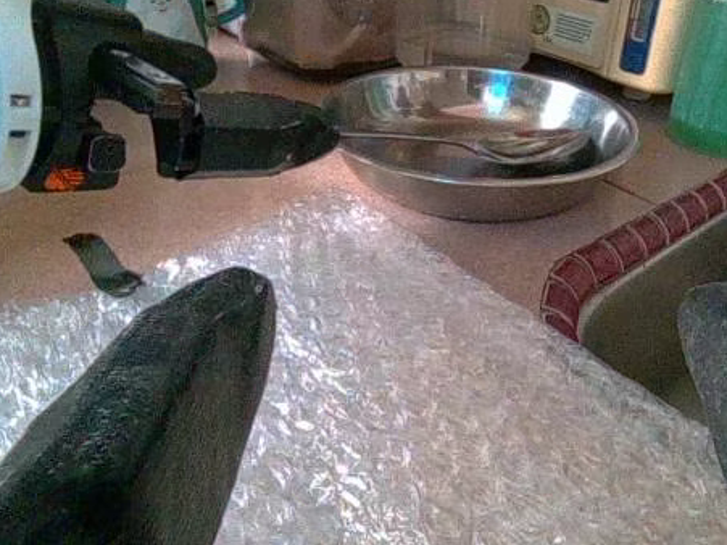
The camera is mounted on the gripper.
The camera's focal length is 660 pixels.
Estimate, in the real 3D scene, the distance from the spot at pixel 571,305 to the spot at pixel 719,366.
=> Roughly 17.0 cm
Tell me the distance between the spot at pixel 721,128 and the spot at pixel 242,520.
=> Roughly 32.9 cm
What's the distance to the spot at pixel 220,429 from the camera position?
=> Roughly 8.0 cm
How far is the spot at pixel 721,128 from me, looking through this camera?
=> Roughly 34.5 cm
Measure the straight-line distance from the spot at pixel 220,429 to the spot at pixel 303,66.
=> Roughly 39.5 cm
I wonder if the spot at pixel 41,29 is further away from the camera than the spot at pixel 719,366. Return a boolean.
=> True
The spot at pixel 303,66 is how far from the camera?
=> Roughly 44.1 cm
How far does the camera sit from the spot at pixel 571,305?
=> Roughly 25.2 cm
